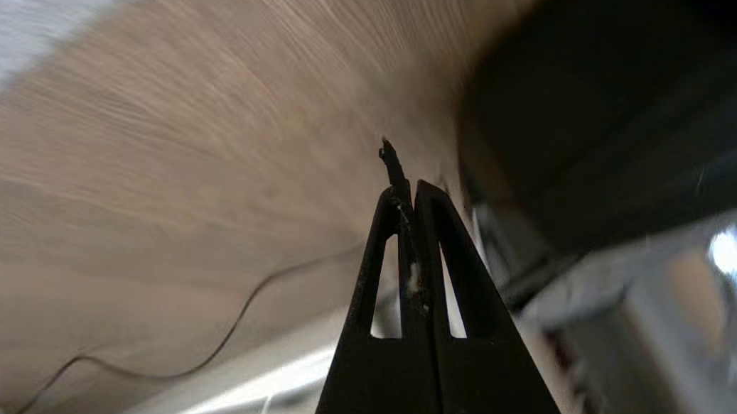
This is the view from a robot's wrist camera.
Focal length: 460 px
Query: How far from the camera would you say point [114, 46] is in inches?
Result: 11.6 inches
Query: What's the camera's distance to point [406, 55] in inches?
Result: 16.4 inches
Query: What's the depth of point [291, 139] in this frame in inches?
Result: 18.2 inches
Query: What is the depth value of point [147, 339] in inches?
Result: 33.8 inches
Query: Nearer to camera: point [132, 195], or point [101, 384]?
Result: point [132, 195]
